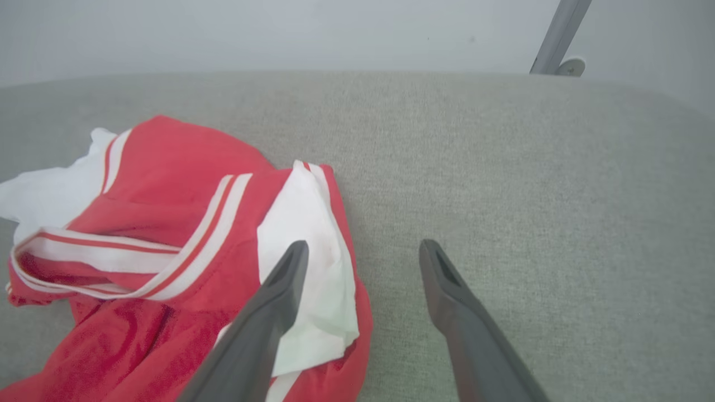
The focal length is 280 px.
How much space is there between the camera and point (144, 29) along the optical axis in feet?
1.490

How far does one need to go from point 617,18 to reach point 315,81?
47.5 centimetres

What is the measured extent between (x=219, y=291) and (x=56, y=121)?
38.1cm

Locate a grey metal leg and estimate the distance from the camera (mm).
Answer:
[559, 34], 417 mm

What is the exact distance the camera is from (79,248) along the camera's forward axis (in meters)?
0.161

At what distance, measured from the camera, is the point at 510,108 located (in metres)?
0.264

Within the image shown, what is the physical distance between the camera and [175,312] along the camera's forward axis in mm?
169

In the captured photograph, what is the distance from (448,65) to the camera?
451 mm

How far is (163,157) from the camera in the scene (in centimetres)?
21.2

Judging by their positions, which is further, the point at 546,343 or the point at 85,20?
the point at 85,20

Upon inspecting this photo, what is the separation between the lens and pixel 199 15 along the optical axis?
0.427 m

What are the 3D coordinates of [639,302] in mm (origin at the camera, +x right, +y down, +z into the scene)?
(178, 65, 164)

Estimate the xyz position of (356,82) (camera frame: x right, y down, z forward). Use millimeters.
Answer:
(0, -128, 304)

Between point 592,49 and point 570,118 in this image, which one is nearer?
point 570,118

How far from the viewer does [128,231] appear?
177mm

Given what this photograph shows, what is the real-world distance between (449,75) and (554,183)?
0.521ft

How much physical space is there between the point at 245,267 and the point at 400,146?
0.159m

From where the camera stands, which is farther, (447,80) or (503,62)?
(503,62)
